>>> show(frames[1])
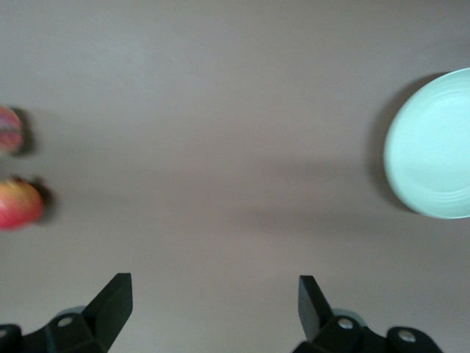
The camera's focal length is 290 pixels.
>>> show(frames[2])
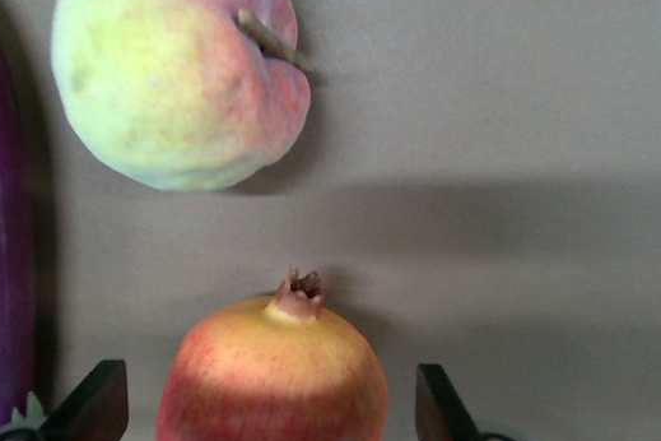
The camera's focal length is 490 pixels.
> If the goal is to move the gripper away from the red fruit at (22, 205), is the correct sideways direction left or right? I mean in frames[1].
right
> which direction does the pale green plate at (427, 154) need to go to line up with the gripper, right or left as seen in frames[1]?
left
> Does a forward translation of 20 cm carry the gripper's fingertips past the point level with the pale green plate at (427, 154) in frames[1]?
no
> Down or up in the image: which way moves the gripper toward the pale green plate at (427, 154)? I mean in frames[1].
up
